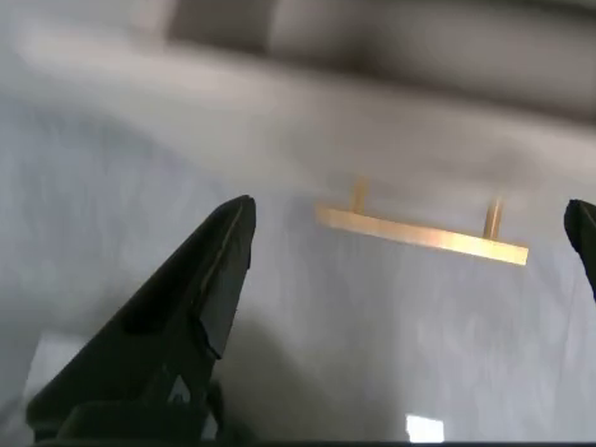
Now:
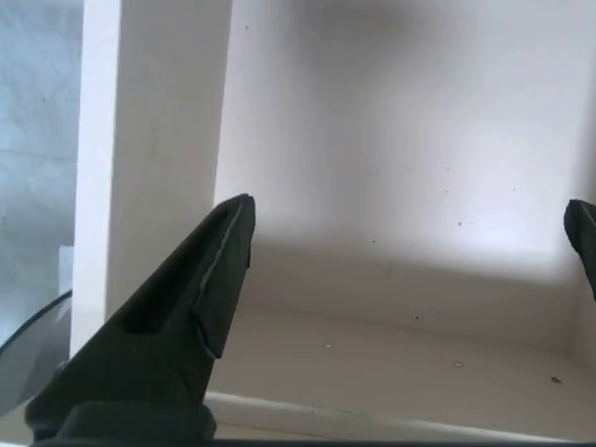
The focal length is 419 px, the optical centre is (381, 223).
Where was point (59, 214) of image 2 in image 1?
[42, 316]
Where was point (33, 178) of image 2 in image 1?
[26, 278]
